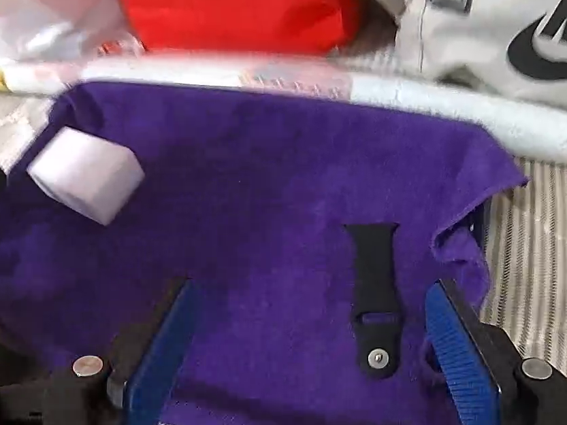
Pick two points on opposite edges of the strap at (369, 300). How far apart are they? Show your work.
Physical span ≈ 2.6 cm
Edge pixels: (352, 302), (400, 299)
Apparent span = √((400 - 352)² + (302 - 299)²) = 48 px
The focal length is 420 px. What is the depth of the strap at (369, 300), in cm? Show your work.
Distance from the camera = focal length · physical span / apparent span = 420 · 2.6 / 48 = 22.8 cm
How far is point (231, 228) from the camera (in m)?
0.257
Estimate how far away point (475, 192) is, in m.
0.225
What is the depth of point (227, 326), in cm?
21.5
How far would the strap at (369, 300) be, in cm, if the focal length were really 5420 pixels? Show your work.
Distance from the camera = focal length · physical span / apparent span = 5420 · 2.6 / 48 = 293.6 cm
